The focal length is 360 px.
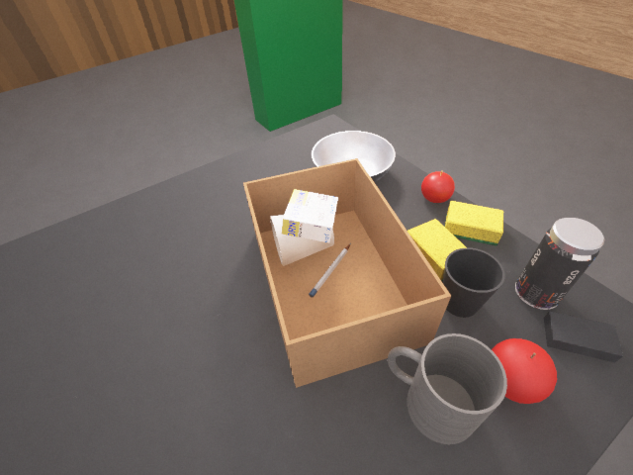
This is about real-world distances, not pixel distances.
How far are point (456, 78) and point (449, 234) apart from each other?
232.5 cm

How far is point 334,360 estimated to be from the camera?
0.453 metres

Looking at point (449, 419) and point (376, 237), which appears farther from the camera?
point (376, 237)

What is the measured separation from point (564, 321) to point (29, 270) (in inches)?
34.18

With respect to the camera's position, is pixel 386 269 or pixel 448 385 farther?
pixel 386 269

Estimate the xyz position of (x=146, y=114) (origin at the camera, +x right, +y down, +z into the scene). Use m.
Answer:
(-1.106, -0.803, 2.346)

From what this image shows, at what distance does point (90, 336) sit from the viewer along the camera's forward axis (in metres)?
0.542

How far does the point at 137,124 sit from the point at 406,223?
2154mm

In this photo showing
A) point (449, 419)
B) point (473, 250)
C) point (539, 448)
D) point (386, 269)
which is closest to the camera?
point (449, 419)

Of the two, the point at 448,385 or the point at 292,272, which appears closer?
the point at 448,385

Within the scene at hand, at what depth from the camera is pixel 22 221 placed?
1676 millimetres

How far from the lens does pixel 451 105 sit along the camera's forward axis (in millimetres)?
2253

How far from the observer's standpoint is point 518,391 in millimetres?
415

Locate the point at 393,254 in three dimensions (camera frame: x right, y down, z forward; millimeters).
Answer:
(119, 27, 559)

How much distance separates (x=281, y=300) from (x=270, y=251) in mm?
106

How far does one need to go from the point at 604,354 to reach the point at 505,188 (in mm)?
1369

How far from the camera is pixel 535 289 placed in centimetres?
51.6

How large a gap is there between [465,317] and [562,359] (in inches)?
5.12

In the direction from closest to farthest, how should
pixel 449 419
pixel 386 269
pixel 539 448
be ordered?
pixel 449 419 → pixel 539 448 → pixel 386 269

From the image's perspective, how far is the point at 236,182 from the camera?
2.579ft

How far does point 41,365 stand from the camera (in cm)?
51.4

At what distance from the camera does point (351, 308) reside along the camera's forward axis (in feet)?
1.814

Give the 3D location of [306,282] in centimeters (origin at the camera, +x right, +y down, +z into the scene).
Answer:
(-1.7, 7.4, 59.0)
